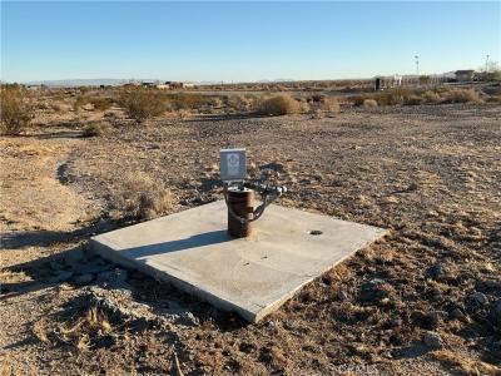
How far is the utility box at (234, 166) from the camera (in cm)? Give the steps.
Edges: (232, 148), (232, 181)
Real size ~ 28.5 cm
Size in the image = 181 - 148 = 33 px
Focal length ~ 420 px
Depth = focal length * real size / size in the image = 420 * 28.5 / 33 = 362.7 cm
